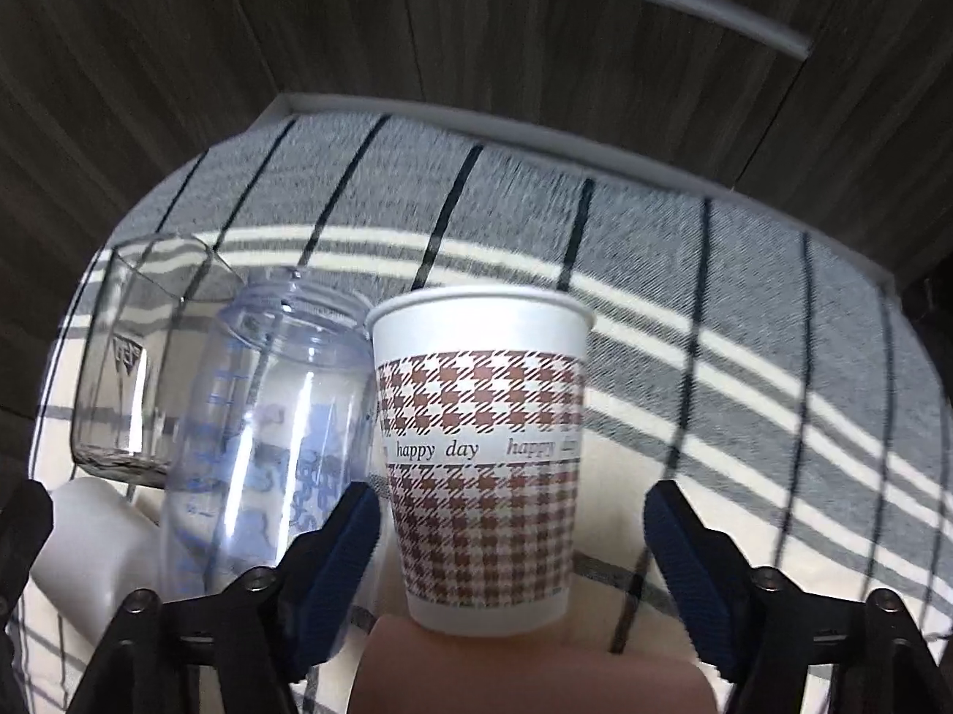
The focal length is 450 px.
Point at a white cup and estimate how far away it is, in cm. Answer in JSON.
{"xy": [480, 368], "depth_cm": 11.1}
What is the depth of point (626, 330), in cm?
18.3
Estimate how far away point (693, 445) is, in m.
0.168
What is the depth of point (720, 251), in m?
0.195
